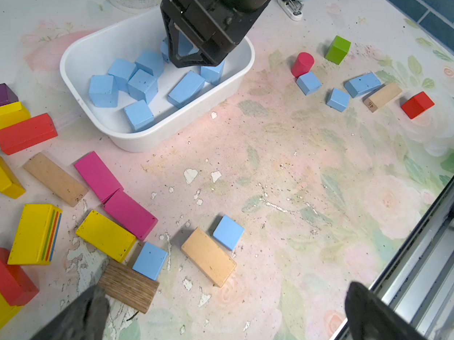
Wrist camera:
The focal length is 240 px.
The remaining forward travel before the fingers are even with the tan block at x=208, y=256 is 12.7 centimeters.
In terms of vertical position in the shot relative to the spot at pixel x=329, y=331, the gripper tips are further up.
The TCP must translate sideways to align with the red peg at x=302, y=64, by 13.2 centimeters right.
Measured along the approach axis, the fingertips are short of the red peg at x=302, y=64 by 36.4 centimeters.
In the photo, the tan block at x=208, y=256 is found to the left of the gripper.
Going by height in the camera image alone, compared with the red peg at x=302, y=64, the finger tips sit lower.
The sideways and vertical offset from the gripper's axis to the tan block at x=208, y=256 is 1.8 centimeters left and 13.3 centimeters down.
